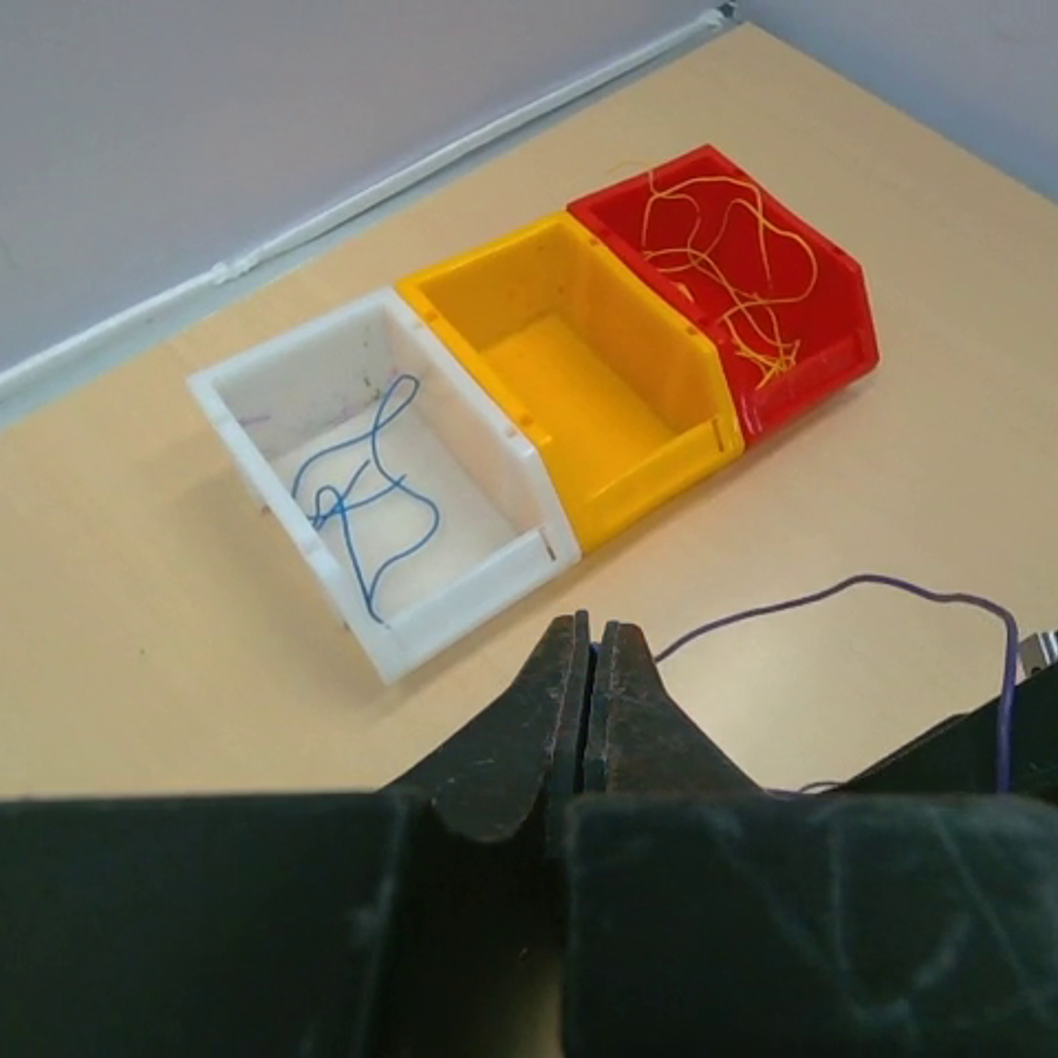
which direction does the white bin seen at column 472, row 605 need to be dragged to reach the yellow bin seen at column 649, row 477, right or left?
right
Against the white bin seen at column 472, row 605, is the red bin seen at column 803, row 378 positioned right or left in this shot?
right
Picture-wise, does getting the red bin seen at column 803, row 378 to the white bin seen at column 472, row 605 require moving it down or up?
down
